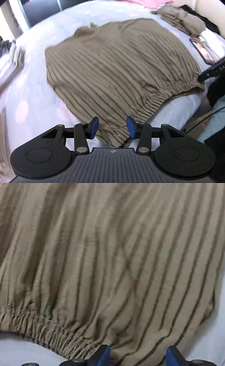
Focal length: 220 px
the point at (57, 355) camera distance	18 cm
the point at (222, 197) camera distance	22 cm
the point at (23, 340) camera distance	22 cm
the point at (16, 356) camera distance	22 cm
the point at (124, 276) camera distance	19 cm
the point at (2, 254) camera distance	25 cm
